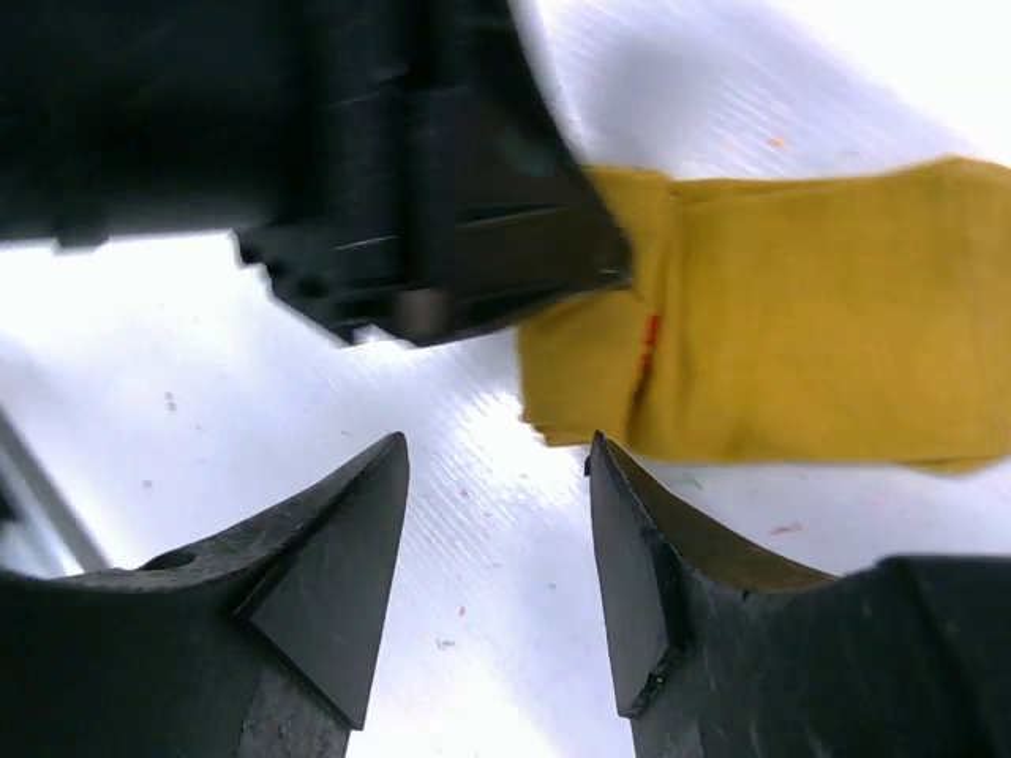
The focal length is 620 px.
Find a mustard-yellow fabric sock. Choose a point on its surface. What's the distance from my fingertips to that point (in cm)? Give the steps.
Where the fingertips would meet: pixel (496, 453), depth ≈ 14.9 cm
Mustard-yellow fabric sock: pixel (823, 319), depth ≈ 18.0 cm
Forward = object depth - fingertip depth = 18.0 - 14.9 = 3.1 cm
Right of the fingertips ≈ 9.4 cm
Down from the fingertips ≈ -3.5 cm
Distance = √(forward² + right² + down²) = √(3.1² + 9.4² + (-3.5)²) = 10.5 cm
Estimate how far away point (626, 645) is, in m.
0.099
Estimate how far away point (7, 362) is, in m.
0.327
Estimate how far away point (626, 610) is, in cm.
9.8
